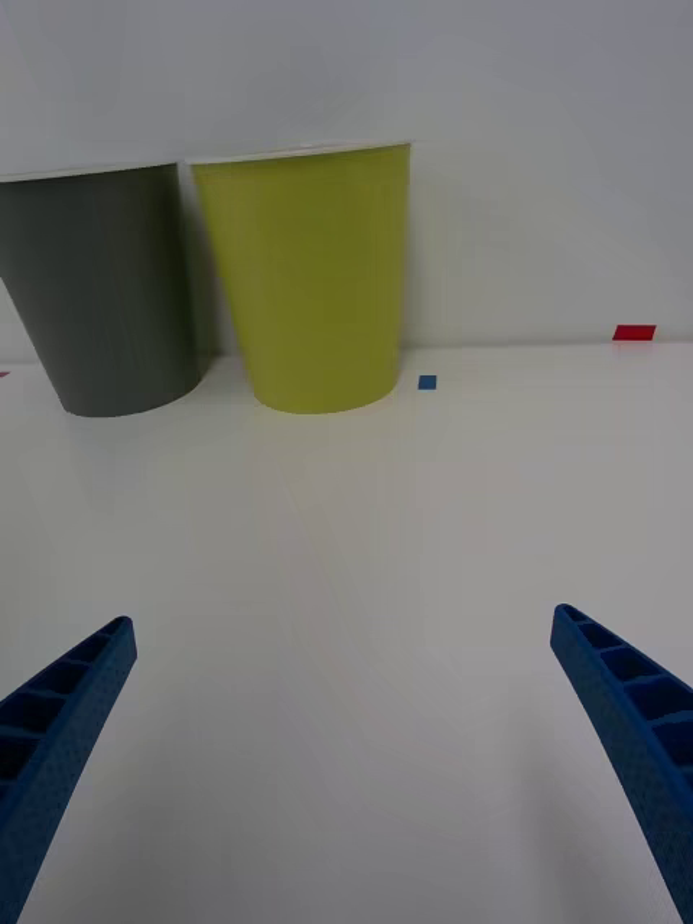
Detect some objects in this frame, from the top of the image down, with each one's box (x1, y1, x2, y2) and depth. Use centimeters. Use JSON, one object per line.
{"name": "yellow-green paper cup", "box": [192, 143, 410, 413], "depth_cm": 46.4}
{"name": "dark gray paper cup", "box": [0, 165, 201, 417], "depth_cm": 49.9}

